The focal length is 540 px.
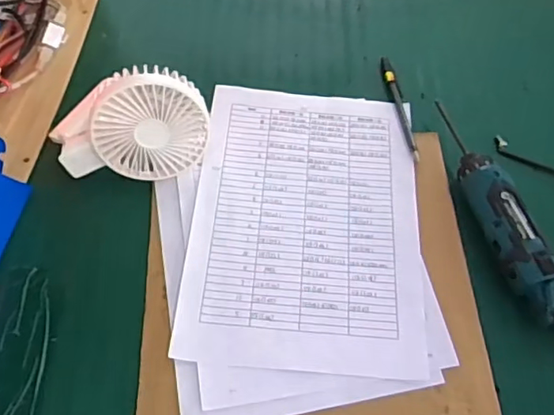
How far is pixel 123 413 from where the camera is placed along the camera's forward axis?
42.4 centimetres

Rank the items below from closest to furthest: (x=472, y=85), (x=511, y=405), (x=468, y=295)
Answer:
(x=511, y=405), (x=468, y=295), (x=472, y=85)

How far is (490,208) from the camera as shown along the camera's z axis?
500mm

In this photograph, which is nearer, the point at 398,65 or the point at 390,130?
the point at 390,130

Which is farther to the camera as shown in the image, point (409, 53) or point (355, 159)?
point (409, 53)

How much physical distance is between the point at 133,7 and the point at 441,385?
1.777 feet

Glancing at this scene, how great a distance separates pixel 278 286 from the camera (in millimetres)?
482

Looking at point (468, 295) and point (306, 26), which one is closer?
point (468, 295)

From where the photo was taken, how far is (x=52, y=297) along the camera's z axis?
1.538 feet

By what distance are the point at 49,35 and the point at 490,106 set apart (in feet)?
1.594

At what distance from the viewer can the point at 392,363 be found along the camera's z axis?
44.6 centimetres

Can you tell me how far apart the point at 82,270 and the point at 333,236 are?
23.0 centimetres

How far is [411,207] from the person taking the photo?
531mm

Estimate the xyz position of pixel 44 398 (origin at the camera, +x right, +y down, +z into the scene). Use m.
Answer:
(-0.182, 0.150, 0.427)

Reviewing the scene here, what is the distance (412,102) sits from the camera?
61.0 cm

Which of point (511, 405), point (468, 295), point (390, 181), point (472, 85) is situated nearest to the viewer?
point (511, 405)

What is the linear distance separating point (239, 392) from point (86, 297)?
15.8 centimetres

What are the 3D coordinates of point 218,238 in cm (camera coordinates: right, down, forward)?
(-5.4, 2.9, 50.3)

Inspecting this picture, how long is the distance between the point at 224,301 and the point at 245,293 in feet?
0.067

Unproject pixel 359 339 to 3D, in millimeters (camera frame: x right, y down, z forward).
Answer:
(70, 112, 460)

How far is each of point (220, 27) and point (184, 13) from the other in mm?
48

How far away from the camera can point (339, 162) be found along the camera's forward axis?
55.9cm

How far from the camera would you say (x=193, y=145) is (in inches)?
20.03
